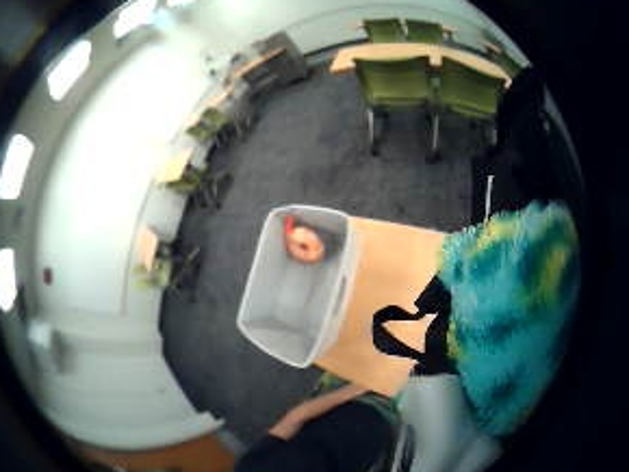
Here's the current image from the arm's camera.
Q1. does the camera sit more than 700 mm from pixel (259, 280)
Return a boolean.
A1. false

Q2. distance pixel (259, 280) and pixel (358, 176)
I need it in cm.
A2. 123.6 cm

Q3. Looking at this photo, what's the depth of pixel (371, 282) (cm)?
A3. 46.6 cm

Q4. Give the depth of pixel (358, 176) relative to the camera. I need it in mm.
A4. 1380 mm

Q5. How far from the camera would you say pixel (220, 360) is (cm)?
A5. 138.8 cm

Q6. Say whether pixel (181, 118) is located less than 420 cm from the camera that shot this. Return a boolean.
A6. true

